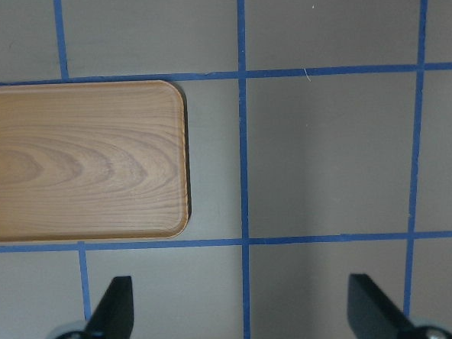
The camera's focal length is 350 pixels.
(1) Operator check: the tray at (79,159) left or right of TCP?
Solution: left
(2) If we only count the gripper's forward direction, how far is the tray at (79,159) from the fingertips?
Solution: 34.4 centimeters
